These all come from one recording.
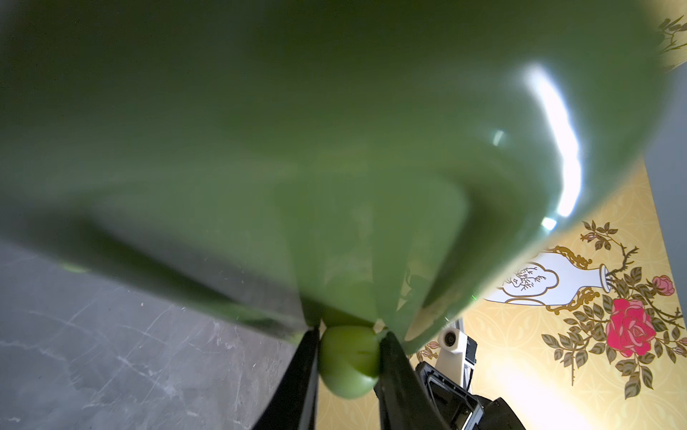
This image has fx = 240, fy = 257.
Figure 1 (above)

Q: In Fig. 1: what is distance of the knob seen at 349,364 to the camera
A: 0.079 metres
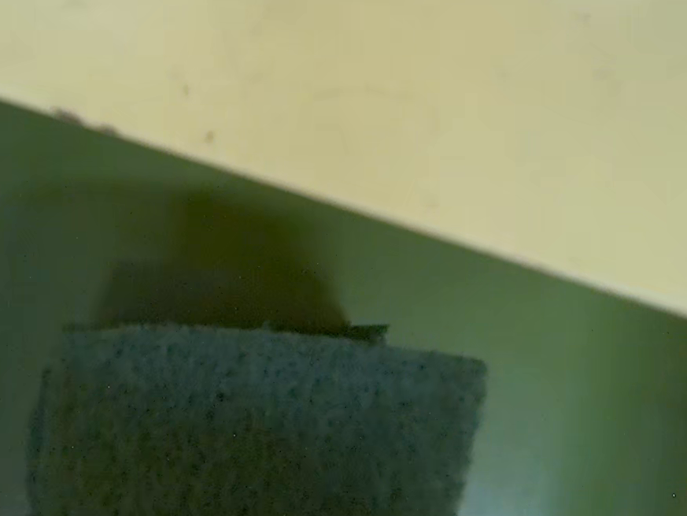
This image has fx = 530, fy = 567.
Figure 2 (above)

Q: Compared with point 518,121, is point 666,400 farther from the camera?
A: Yep
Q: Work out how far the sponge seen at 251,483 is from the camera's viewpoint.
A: 0.072 metres
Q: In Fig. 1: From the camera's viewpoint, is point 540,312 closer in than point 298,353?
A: Nope
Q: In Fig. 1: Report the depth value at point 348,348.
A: 0.081 metres
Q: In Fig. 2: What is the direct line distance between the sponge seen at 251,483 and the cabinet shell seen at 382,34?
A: 0.058 metres
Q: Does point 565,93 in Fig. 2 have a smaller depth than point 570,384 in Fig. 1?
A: Yep
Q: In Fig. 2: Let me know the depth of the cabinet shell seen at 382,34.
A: 0.068 metres
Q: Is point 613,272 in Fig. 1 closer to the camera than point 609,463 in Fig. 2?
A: Nope
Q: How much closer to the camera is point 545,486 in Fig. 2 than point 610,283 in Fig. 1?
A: 0.474 metres
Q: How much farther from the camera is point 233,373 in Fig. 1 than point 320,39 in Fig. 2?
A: 0.259 metres
